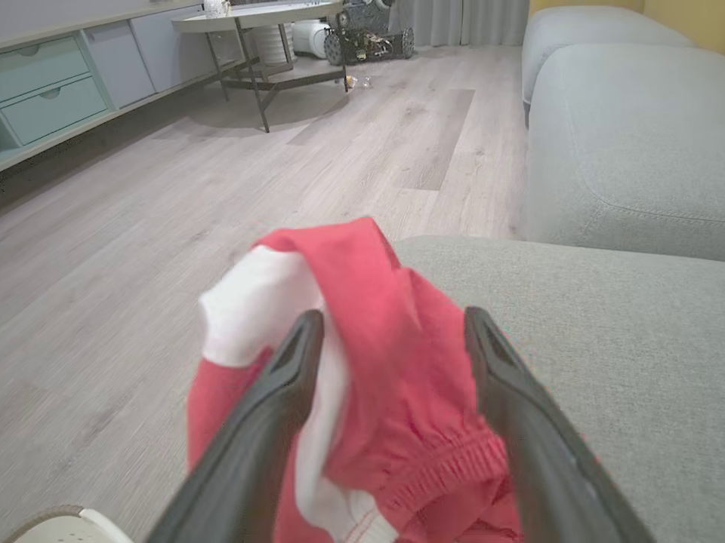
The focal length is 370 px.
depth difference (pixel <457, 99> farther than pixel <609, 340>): 1.70 m.
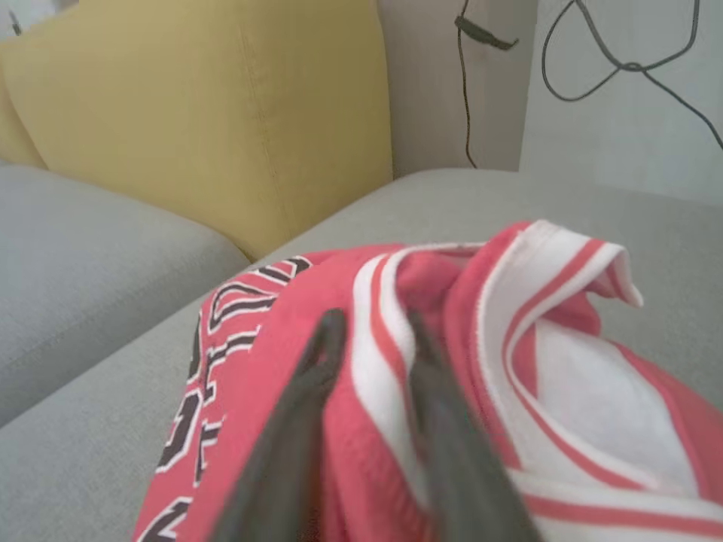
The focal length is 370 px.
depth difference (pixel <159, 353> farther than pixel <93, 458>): 0.09 m.
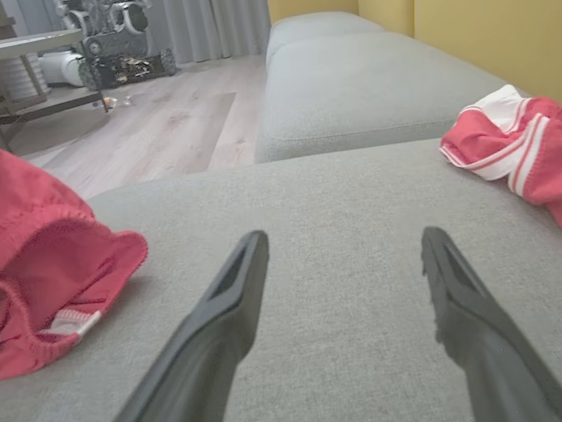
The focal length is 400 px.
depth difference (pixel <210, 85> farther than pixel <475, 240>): 2.43 m.
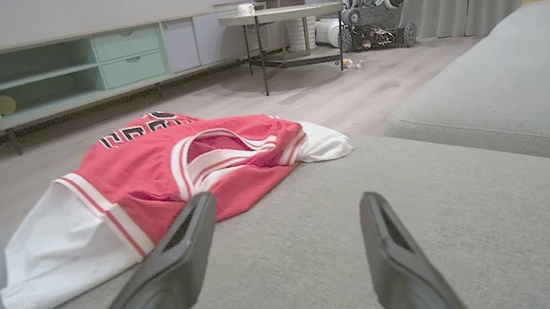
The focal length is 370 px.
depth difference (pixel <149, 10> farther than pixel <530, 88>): 1.93 m.
